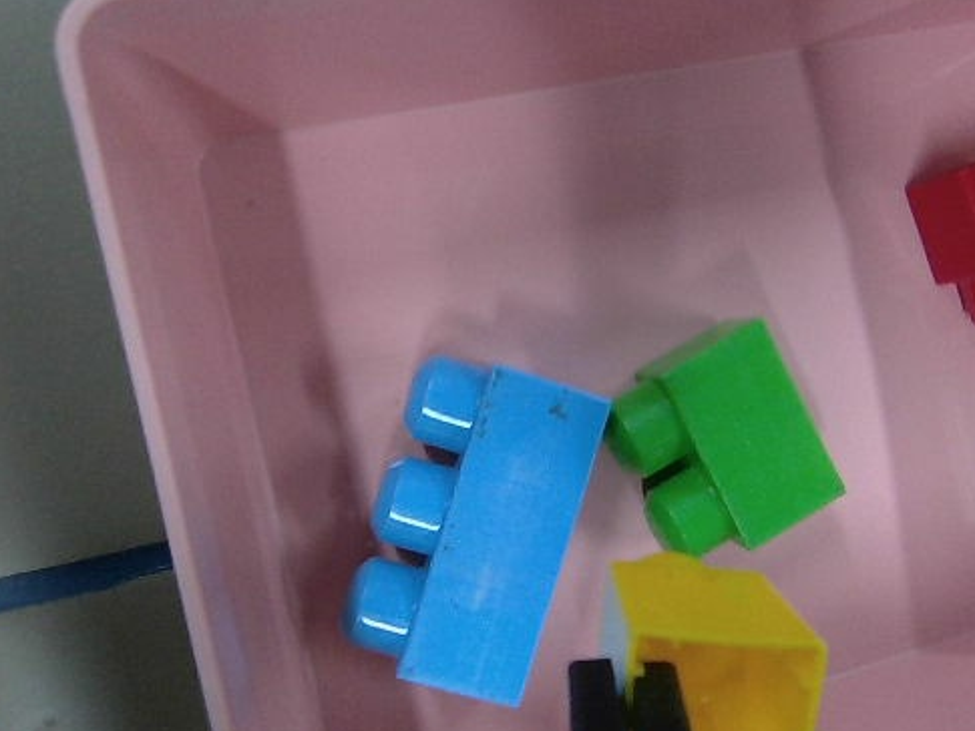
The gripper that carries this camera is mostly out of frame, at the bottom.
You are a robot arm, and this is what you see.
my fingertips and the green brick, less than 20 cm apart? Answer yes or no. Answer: Yes.
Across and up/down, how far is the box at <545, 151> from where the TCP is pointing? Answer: 1.9 cm left / 11.5 cm up.
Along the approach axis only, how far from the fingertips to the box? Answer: 16.5 cm.
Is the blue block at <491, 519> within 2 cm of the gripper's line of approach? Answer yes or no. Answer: No.
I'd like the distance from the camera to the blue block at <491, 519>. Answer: 27.3 cm.
